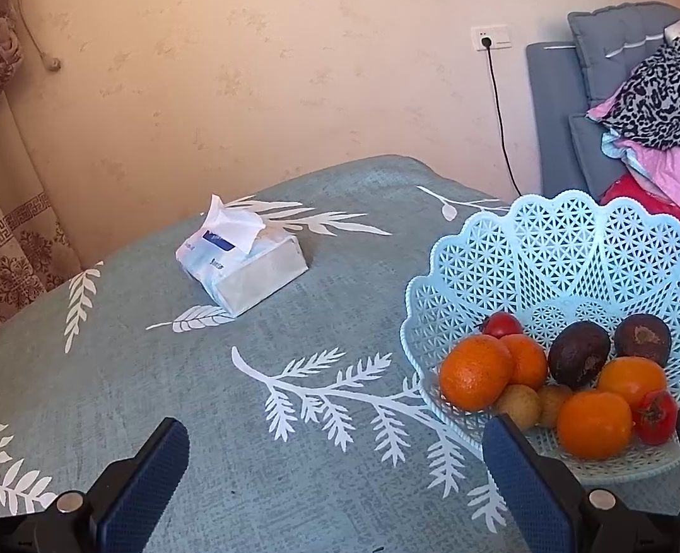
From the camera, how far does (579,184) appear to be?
125.8 centimetres

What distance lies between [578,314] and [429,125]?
113.2cm

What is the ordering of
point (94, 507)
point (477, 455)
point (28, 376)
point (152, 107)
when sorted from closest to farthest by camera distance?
point (94, 507)
point (477, 455)
point (28, 376)
point (152, 107)

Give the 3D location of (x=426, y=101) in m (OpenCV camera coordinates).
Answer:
(0.285, -0.588, 1.183)

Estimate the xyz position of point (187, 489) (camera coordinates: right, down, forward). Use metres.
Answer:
(-0.098, 0.134, 0.207)

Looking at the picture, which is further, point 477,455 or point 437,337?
point 437,337

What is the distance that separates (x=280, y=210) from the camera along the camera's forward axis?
508 millimetres

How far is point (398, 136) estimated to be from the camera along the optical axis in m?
1.207

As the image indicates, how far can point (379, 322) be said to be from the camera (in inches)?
11.68

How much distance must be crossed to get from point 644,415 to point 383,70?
1.202 m

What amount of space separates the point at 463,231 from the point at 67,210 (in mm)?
1142

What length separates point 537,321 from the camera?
0.246 meters

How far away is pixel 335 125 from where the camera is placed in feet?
3.703

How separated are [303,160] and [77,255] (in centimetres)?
76.4

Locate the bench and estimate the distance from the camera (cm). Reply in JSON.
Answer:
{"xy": [213, 400], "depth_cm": 26.9}

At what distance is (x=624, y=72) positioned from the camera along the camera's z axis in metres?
1.036

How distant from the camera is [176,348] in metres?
0.326
